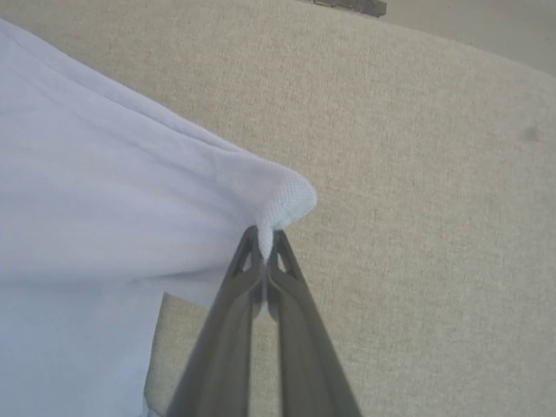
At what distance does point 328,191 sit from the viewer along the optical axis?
0.209m

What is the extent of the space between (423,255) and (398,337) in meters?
0.061

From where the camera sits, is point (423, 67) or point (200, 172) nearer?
point (200, 172)

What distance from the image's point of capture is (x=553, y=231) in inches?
9.65

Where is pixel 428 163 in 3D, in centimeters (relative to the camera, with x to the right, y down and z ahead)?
(11.6, -3.5, 22.8)

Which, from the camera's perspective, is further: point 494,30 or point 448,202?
point 494,30

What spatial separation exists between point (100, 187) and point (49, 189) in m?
0.033

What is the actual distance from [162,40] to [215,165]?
127 millimetres

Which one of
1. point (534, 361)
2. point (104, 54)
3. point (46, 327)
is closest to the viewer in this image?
point (46, 327)

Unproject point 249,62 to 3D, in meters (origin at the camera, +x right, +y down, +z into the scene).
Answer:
(-0.022, -0.115, 0.222)

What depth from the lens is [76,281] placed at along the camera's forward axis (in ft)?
0.551

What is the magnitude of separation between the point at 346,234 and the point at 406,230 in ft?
0.152

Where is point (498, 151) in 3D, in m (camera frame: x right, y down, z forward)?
(0.181, -0.047, 0.244)

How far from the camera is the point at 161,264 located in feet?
0.562

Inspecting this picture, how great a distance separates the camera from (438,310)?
0.211 metres

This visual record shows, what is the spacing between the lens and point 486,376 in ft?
0.702

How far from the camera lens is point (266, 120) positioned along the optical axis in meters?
0.213

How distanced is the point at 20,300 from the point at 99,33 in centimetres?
20.2

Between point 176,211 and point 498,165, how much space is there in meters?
0.254

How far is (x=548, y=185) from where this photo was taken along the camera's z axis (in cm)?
25.1

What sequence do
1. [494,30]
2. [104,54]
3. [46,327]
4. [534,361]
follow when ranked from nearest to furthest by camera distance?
[46,327] → [104,54] → [534,361] → [494,30]

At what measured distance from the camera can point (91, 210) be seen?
6.68 inches

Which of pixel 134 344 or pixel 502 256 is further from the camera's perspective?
pixel 502 256
